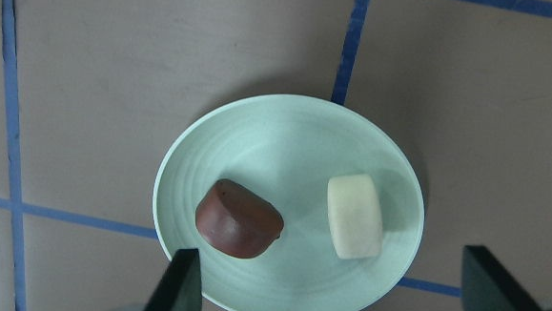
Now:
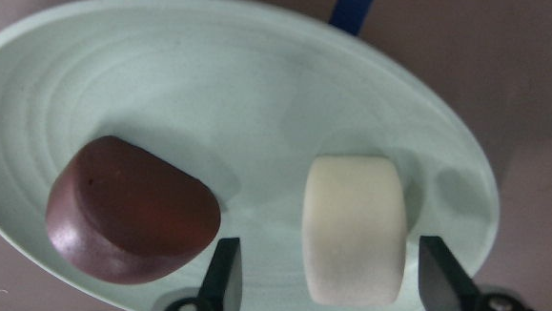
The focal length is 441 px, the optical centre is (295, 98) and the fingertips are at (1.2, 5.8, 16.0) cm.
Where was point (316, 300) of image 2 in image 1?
[341, 257]
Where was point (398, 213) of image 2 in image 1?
[375, 201]
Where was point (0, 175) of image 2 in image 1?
[167, 205]
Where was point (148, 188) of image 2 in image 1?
[249, 199]
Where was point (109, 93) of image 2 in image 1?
[228, 154]
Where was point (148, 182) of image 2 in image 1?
[248, 197]
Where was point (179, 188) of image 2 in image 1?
[262, 203]
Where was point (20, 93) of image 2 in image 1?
[188, 156]
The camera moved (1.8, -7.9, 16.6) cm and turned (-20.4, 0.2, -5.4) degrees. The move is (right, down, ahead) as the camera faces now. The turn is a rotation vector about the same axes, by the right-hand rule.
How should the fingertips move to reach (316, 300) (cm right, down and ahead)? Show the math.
Match in image 1: (341, 257)
Lens distortion: small
Corrected for the turn = (341, 257) rotated by (20.4, -0.2, 5.4) degrees = (330, 97)
Shift in y = 97 - 300 = -203 px
Pixels from centre = 97 - 98 = -1 px
Depth = (focal length * move down - pixels from centre * move ahead) / shift = (441 * (-7.9) - (-1) * 16.6) / (-203) = (-3483.9 - (-16.6)) / (-203) = -3467.3 / (-203) = 17.1 cm
Right of the camera = (x - centre x) * depth / focal length = (316 - 295) * 17.1 / 441 = 0.8 cm
Down from the camera = (y - centre y) * depth / focal length = (300 - 98) * 17.1 / 441 = 7.8 cm
Offset = (right, down, depth) - fingertips = (0.8, 7.8, 17.1) - (1.2, 5.8, 16.0) = (-0.4, 2.0, 1.1) cm
Between the fingers? no
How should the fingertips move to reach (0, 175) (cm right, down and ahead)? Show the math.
Match in image 1: (167, 205)
Lens distortion: small
Corrected for the turn = (167, 205) rotated by (20.4, -0.2, 5.4) degrees = (166, 34)
Shift in x = 166 - 0 = 166 px
Pixels from centre = 166 - 295 = -129 px
Depth = (focal length * move right - pixels from centre * move ahead) / shift = (441 * 1.8 - (-129) * 16.6) / 166 = (793.8 - (-2141.4)) / 166 = 2935.2 / 166 = 17.7 cm
Right of the camera = (x - centre x) * depth / focal length = (0 - 295) * 17.7 / 441 = -11.8 cm
Down from the camera = (y - centre y) * depth / focal length = (175 - 98) * 17.7 / 441 = 3.1 cm
Offset = (right, down, depth) - fingertips = (-11.8, 3.1, 17.7) - (1.2, 5.8, 16.0) = (-13.0, -2.7, 1.7) cm
Between the fingers? no
